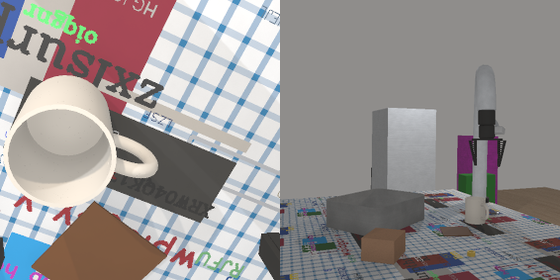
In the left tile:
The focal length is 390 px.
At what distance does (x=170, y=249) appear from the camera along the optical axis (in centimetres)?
37.8

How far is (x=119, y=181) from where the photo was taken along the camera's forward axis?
0.34 meters

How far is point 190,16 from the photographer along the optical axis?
301mm

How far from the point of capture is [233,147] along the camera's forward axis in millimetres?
347

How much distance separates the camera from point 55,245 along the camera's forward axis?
358mm

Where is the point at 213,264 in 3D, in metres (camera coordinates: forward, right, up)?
(0.391, 0.070, -0.121)

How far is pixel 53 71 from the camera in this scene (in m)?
0.30

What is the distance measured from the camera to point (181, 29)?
0.30 metres

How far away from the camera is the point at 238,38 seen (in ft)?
1.02

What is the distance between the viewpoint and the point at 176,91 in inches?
12.66
